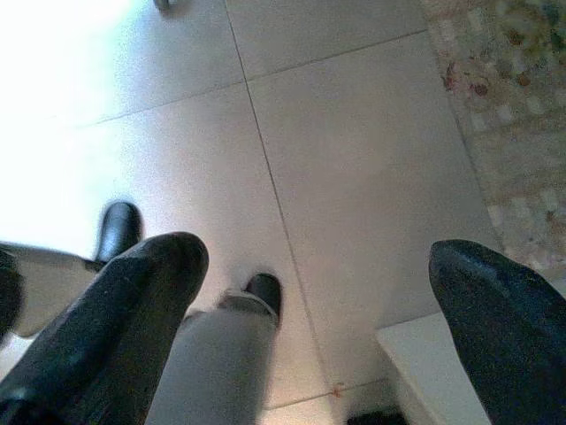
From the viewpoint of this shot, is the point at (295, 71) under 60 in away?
yes
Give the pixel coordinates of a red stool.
I don't see any red stool in this image.
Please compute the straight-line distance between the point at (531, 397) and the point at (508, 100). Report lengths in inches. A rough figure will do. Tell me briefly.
28 in
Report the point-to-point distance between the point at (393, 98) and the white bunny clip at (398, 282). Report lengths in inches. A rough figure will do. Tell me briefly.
I don't see a white bunny clip.
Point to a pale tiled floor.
(354, 177)
